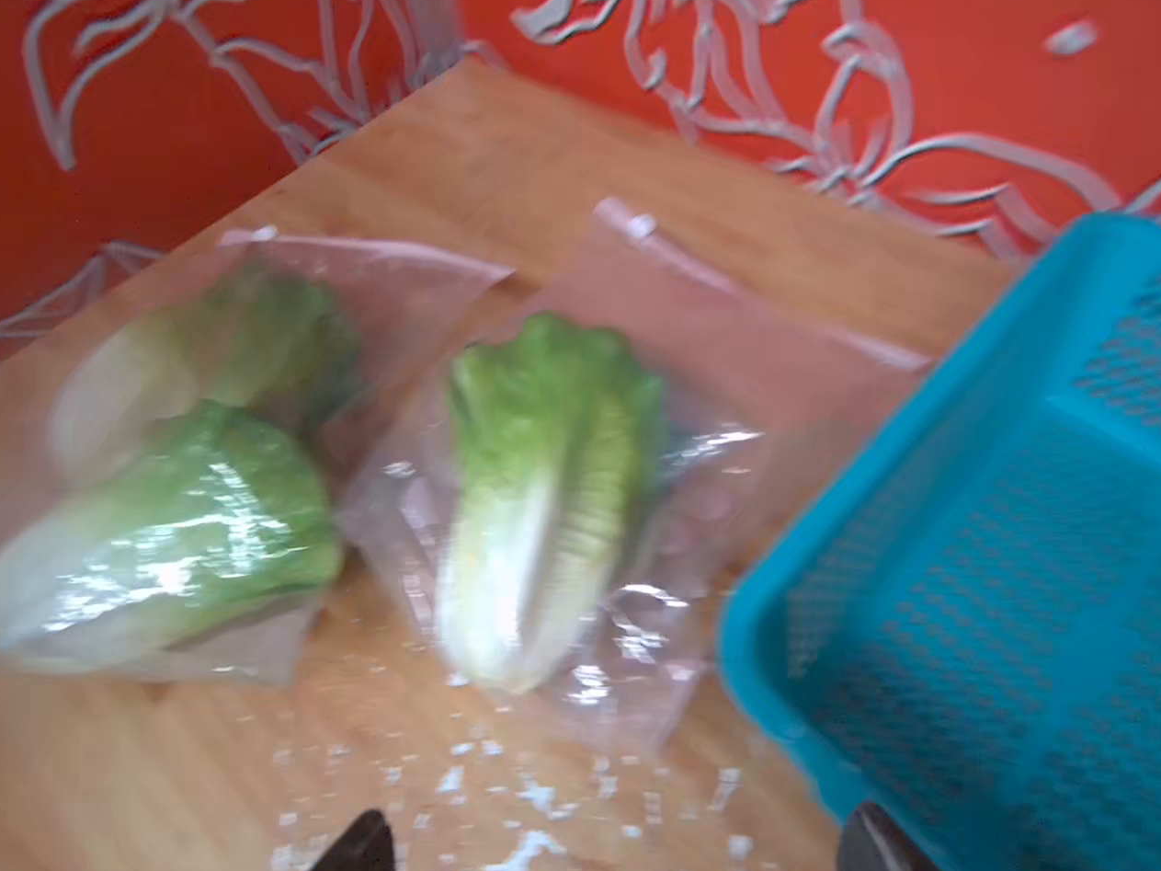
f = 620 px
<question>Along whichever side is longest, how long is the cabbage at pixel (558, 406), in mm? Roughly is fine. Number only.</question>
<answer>178</answer>
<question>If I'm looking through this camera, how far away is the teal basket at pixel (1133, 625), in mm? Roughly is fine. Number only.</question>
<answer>334</answer>
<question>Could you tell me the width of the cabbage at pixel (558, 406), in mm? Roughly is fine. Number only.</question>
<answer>91</answer>
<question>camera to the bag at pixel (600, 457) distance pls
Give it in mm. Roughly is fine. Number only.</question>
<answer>309</answer>
